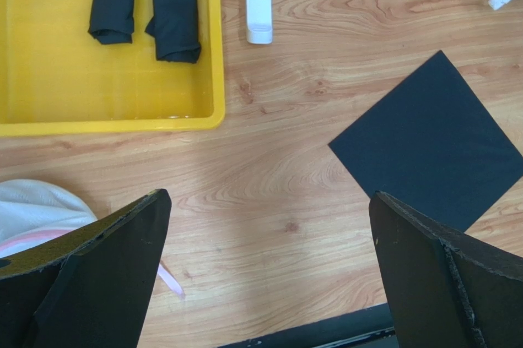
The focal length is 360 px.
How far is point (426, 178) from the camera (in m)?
0.452
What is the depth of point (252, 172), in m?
0.422
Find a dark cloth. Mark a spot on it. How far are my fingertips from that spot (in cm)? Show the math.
Where the fingertips would meet: pixel (269, 199), depth ≈ 14.9 cm
Dark cloth: pixel (426, 150), depth ≈ 45.4 cm
Ahead = object depth - fingertip depth = 45.4 - 14.9 = 30.5 cm
Right of the fingertips ≈ 19.9 cm
Down from the fingertips ≈ -2.2 cm
Total distance = sqrt(ahead^2 + right^2 + down^2) = sqrt(30.5^2 + 19.9^2 + (-2.2)^2) = 36.5 cm
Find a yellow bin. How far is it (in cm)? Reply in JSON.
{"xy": [47, 82], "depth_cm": 39.4}
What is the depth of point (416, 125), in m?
0.454
